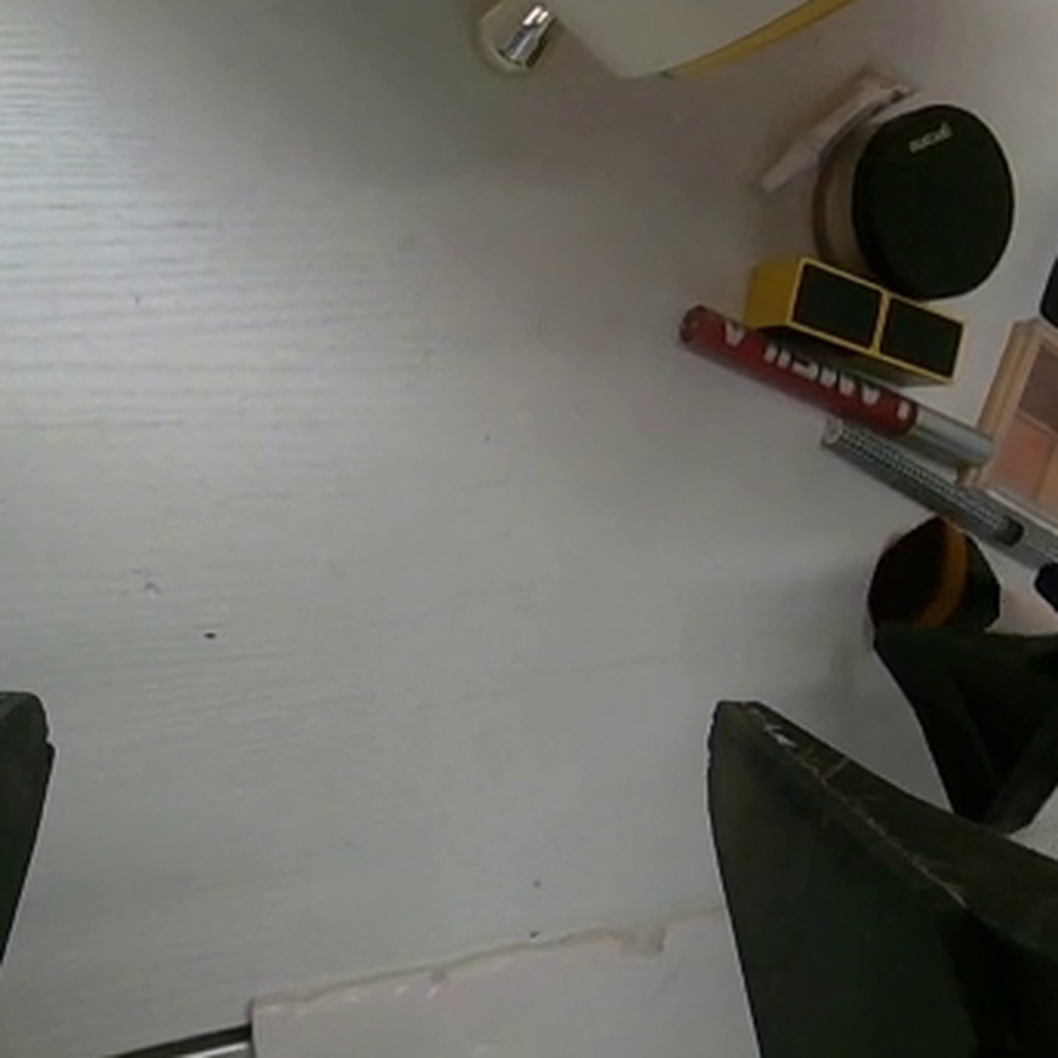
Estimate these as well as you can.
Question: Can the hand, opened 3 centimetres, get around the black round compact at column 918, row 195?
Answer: No

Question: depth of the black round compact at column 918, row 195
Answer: The z-distance from the camera to the black round compact at column 918, row 195 is 38.7 centimetres.

